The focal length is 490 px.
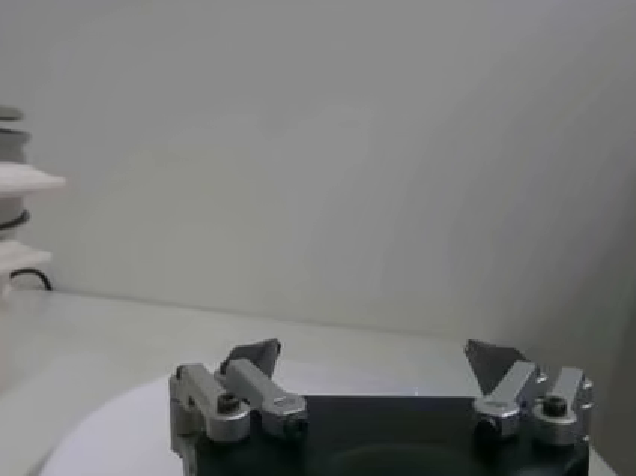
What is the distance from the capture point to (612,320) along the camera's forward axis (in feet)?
2.250

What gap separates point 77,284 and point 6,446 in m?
0.360

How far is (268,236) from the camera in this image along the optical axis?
683mm

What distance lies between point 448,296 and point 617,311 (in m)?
0.250

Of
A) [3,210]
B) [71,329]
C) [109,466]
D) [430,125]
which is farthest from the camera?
[430,125]

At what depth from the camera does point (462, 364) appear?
619 millimetres

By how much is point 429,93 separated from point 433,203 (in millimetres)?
147

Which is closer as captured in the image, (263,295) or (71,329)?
(71,329)

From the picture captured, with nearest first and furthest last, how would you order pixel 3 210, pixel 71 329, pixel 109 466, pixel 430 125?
1. pixel 109 466
2. pixel 3 210
3. pixel 71 329
4. pixel 430 125

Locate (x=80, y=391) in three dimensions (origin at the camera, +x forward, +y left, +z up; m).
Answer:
(0.457, 0.213, -0.138)

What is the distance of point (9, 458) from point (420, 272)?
0.495 m

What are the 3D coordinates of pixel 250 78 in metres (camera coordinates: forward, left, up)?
(0.652, 0.088, 0.209)

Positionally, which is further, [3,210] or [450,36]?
[450,36]

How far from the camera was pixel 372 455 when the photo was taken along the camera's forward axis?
0.135 meters

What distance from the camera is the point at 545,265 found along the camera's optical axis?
0.675 meters

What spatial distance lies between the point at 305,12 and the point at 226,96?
0.493 ft

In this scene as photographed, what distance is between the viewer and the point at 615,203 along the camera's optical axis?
657mm

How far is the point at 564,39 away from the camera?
24.54 inches

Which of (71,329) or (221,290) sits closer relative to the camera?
(71,329)

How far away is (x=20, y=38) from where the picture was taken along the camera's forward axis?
66.3 centimetres

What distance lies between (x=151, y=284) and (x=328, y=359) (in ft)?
0.924

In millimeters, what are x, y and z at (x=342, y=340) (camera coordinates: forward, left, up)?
(646, -32, -134)

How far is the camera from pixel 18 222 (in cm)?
41.2
